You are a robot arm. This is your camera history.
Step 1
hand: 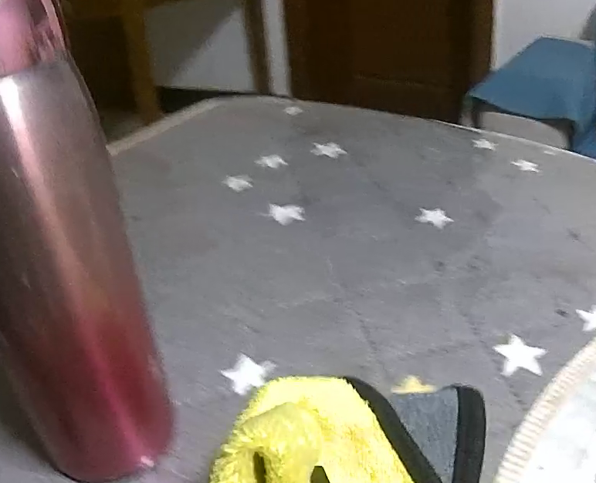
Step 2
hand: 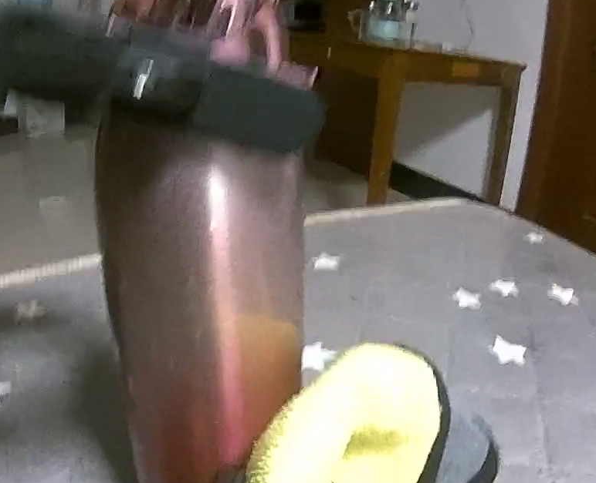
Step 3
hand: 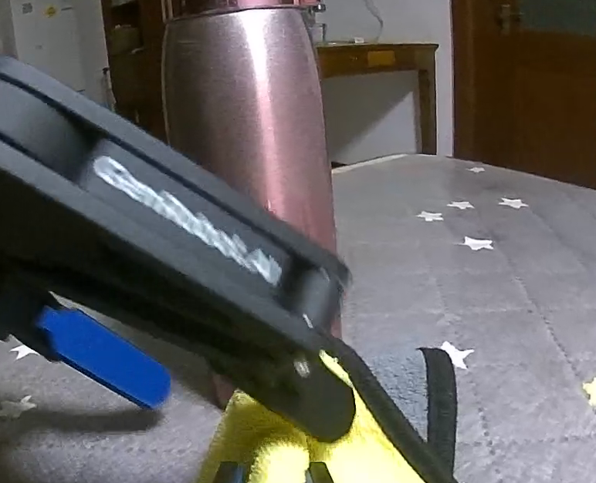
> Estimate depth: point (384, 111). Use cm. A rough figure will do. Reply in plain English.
The estimated depth of point (384, 111) from the camera is 314 centimeters.
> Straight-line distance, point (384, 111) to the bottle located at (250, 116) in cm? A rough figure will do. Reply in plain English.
Going straight from point (384, 111) to the bottle located at (250, 116) covers 300 centimeters.
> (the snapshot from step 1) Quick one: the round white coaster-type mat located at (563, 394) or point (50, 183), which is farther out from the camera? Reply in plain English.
Between point (50, 183) and the round white coaster-type mat located at (563, 394), the greater distance from the camera belongs to the round white coaster-type mat located at (563, 394).
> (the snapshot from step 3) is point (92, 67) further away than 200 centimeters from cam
Yes.
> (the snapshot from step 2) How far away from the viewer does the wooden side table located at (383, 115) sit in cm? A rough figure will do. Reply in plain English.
The wooden side table located at (383, 115) lies at roughly 195 centimeters from the camera.
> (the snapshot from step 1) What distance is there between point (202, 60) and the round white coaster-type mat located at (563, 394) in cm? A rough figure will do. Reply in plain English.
distance from point (202, 60) to the round white coaster-type mat located at (563, 394) is roughly 293 centimeters
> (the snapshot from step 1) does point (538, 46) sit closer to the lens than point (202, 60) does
Yes.
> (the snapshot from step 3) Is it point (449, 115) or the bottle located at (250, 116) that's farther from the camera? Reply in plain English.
As for point (449, 115) and the bottle located at (250, 116), the farther away is point (449, 115).
